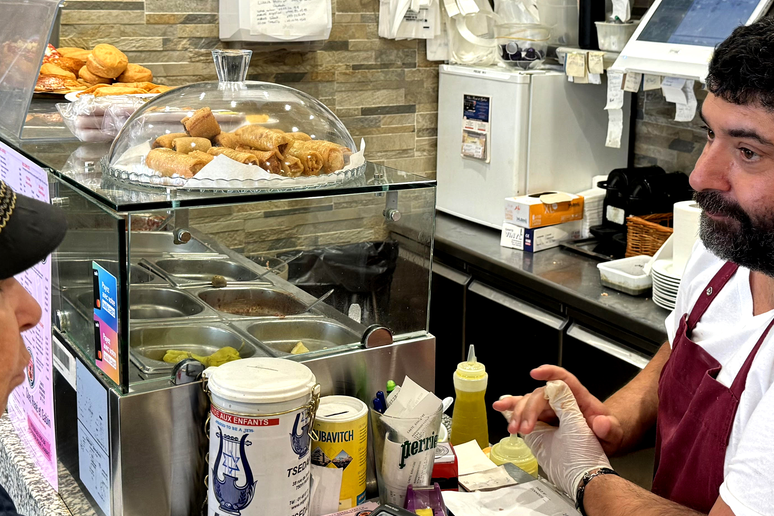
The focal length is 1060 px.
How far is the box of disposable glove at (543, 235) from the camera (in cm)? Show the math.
Endpoints: (500, 236), (587, 234)
Physical span ≈ 32.2 cm
Span in the image = √((587 - 500)² + (236 - 234)²) = 87 px
Depth = focal length × physical span / span in the image = 1060 × 32.2 / 87 = 392.3 cm
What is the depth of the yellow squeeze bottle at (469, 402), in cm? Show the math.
Endpoints: (473, 344), (469, 441)
Physical span ≈ 17.5 cm
Span in the image = √((473 - 469)² + (441 - 344)²) = 97 px
Depth = focal length × physical span / span in the image = 1060 × 17.5 / 97 = 191.2 cm
